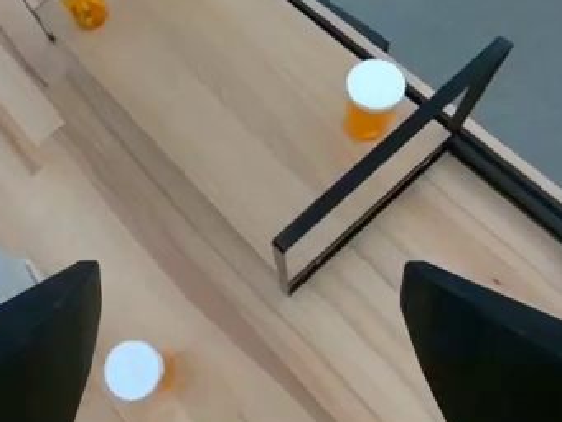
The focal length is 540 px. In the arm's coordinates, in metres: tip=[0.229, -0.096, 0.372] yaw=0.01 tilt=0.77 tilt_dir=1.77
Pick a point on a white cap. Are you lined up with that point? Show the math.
White cap: pixel (378, 78)
Where the gripper would land, going straight down: (299, 382)
Gap right in the image ≈ 0.078 m
Gap up in the image ≈ 0.219 m
Image right, in the arm's axes = (cos(yaw), sin(yaw)) = (cos(0.01), sin(0.01)) = (1.000, 0.010)
Image up, in the arm's axes = (-sin(yaw), cos(yaw)) = (-0.010, 1.000)
Move = gap right × image right + gap up × image up = 0.078 × (1.000, 0.010) + 0.219 × (-0.010, 1.000) = (0.076, 0.220) m
Target = tip + move = (0.229, -0.096) + (0.076, 0.220) = (0.305, 0.124) m
Length of the move = √(0.076² + 0.220²) = 0.233 m
Lined up (within 0.02 m)? 0.233 ≥ 0.02, so no
